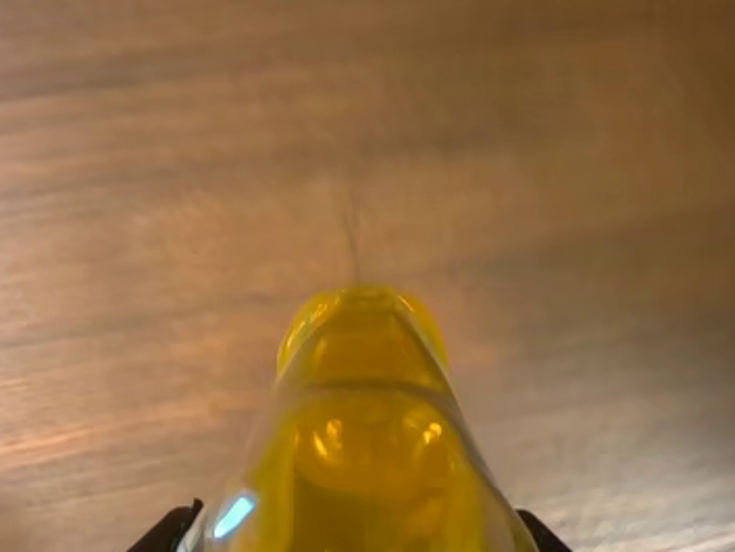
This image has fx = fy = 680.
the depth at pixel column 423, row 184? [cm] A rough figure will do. 31 centimeters
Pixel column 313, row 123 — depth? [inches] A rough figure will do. 12 inches
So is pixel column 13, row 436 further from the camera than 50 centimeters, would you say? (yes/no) no
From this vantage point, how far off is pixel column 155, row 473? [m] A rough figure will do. 0.30 meters
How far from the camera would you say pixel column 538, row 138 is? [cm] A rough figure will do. 32 centimeters
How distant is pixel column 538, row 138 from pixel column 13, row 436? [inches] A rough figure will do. 11 inches
